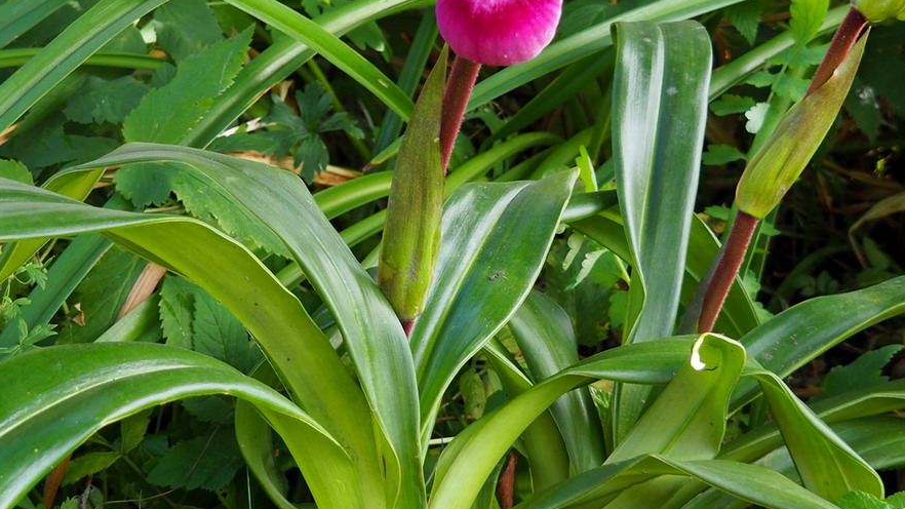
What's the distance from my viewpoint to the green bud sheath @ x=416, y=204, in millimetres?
346 millimetres
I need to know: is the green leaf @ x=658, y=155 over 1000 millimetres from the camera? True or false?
False
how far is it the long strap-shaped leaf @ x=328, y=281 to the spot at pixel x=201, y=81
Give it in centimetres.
11.2 centimetres
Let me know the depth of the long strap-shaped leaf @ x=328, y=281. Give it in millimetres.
347 millimetres
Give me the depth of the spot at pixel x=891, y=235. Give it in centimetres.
61.3 centimetres
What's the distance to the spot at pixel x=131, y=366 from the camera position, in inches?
12.3 inches
